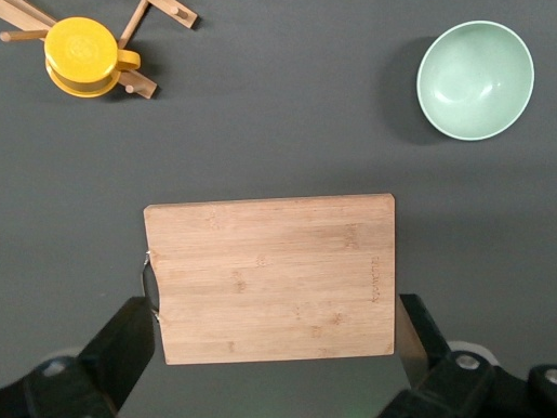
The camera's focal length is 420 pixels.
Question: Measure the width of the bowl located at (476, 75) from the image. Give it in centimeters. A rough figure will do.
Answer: 13

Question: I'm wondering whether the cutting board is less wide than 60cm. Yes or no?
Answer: yes

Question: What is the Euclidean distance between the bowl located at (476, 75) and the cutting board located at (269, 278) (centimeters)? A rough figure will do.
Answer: 38

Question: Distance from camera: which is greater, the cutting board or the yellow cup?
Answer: cutting board

